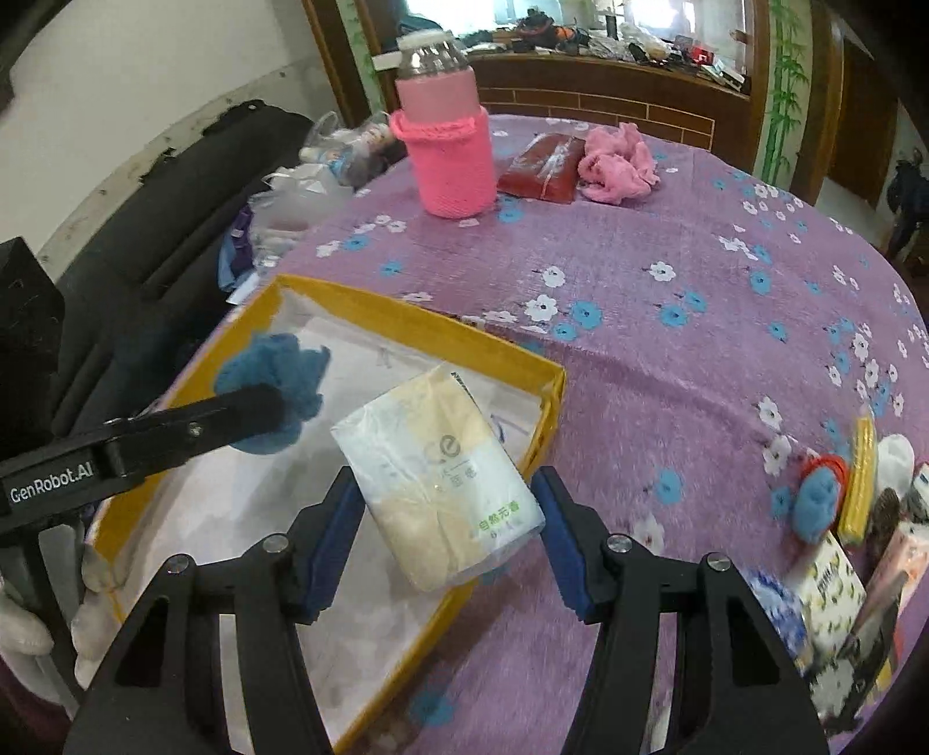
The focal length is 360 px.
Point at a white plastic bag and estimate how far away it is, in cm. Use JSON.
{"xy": [450, 504], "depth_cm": 9.9}
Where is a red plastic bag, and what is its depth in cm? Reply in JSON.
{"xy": [543, 171], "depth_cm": 32.2}
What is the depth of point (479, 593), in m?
0.152
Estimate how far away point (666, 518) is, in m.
0.150
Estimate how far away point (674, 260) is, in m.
0.245
